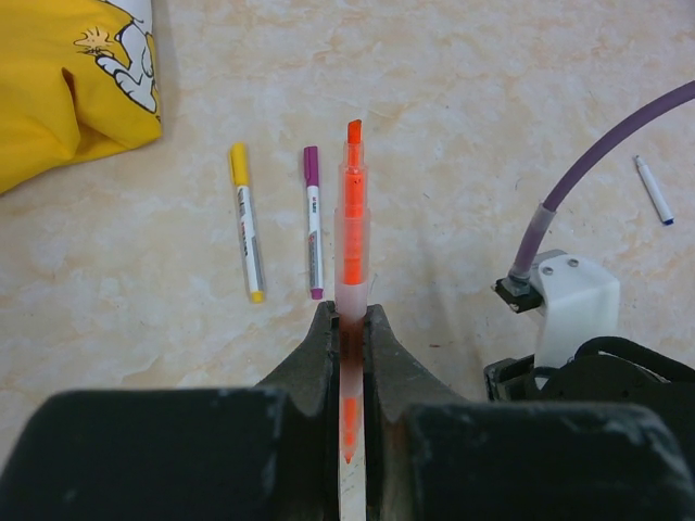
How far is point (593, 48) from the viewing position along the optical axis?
52.3cm

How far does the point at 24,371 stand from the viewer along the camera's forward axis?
0.291 metres

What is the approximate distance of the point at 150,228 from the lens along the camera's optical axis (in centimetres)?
33.9

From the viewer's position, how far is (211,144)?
373 mm

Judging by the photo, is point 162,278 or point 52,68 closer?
point 52,68

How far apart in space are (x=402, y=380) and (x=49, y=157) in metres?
0.343

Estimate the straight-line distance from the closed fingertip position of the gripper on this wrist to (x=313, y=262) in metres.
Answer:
0.205

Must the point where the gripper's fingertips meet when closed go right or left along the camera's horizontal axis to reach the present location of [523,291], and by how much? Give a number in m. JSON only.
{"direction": "right", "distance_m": 0.098}

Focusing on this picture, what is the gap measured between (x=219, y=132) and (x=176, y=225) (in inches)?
3.76

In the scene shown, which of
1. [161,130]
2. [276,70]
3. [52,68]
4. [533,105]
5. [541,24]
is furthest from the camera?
[541,24]

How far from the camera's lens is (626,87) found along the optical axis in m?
0.513

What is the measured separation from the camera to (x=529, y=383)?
23.9cm

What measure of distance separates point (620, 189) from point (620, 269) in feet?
0.313

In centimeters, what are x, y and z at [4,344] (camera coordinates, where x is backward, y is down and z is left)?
(-29.3, 5.8, 24.3)

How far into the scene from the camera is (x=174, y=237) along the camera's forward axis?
0.341m

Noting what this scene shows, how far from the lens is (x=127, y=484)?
31 mm

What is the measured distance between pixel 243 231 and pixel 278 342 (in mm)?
94

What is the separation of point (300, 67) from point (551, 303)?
329 millimetres

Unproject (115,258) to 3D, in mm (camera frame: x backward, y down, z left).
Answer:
(-326, -2, 184)

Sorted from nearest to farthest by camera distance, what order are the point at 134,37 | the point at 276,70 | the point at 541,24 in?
the point at 134,37, the point at 276,70, the point at 541,24

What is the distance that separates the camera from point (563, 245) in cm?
41.9

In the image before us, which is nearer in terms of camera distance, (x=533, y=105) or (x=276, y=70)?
(x=276, y=70)

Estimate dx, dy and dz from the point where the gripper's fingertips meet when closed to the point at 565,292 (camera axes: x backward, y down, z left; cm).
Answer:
(-8.4, -0.2, -11.6)

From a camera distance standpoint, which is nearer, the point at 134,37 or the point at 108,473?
the point at 108,473

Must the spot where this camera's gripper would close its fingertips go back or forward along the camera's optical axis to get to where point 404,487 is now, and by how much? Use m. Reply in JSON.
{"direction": "back", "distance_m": 0.114}

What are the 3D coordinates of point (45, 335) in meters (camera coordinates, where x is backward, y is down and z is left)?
(-0.300, 0.053, 0.220)
